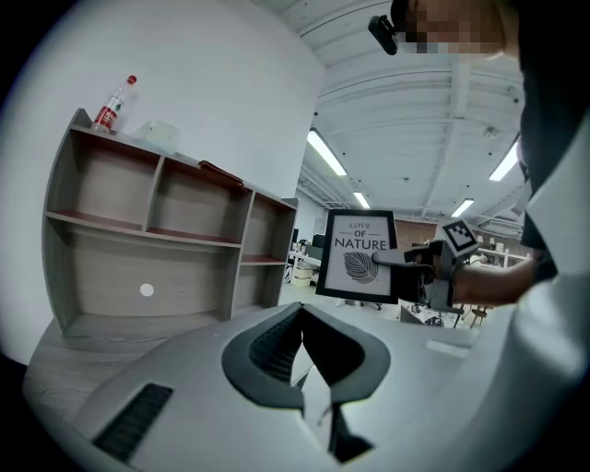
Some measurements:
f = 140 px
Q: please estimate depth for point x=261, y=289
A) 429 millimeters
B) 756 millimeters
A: B
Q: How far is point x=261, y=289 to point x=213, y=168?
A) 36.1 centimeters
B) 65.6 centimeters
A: B
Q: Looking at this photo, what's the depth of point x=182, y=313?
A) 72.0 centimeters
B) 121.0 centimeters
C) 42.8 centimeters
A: C
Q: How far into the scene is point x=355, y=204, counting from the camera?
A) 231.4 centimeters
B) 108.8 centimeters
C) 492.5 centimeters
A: C
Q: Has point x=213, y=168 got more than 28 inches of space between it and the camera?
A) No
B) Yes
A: A
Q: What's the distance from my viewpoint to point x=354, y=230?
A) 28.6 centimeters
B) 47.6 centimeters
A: A
